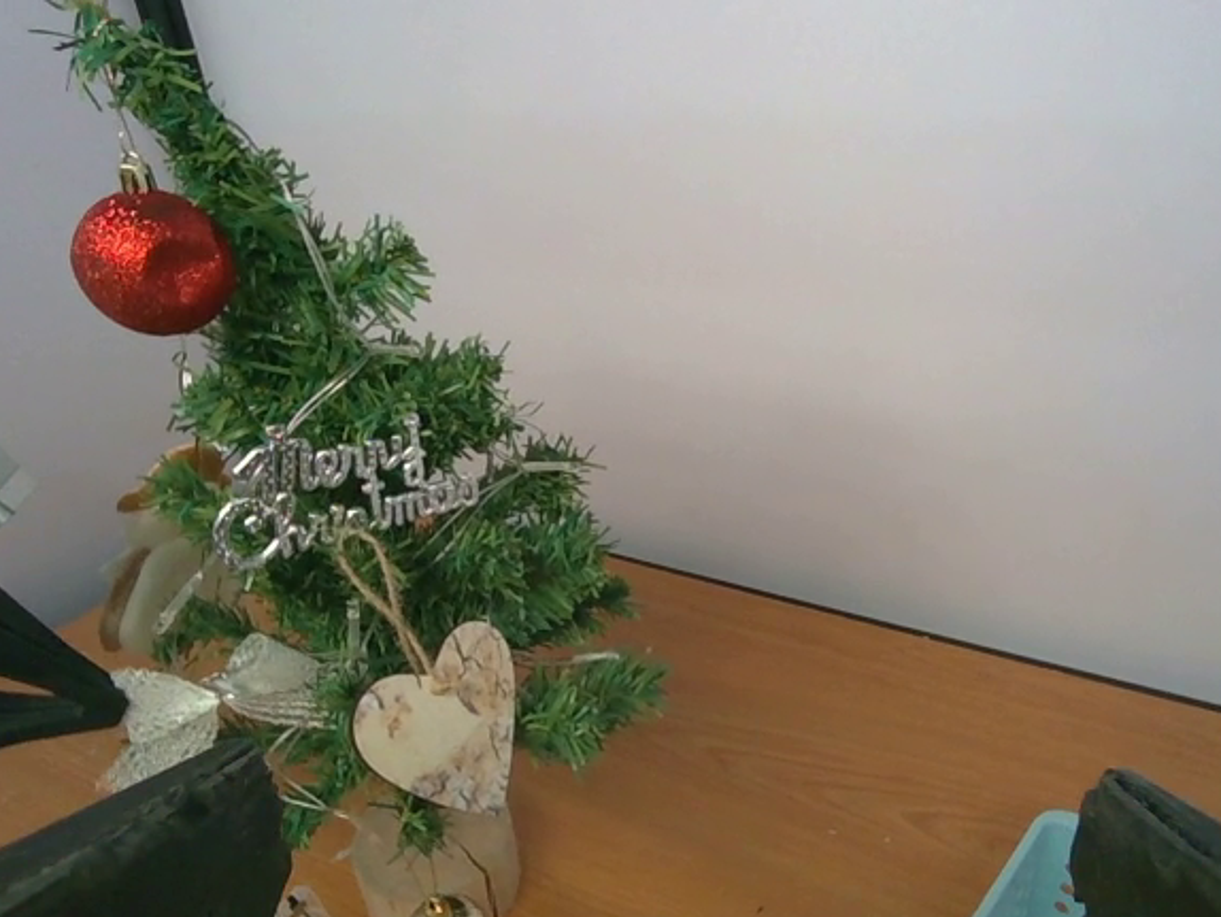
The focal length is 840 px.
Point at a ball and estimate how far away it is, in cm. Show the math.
Location: (152, 260)
Edge pixels: (104, 311), (203, 212)
Size in the image = sqrt((203 - 104)^2 + (311 - 212)^2) = 140 px
True size ≈ 4.7 cm
Distance from the camera = focal length * true size / size in the image = 840 * 4.7 / 140 = 28.2 cm
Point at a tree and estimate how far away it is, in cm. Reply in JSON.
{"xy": [515, 562], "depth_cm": 34.7}
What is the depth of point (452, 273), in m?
0.789
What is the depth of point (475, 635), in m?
0.344
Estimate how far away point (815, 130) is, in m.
0.588
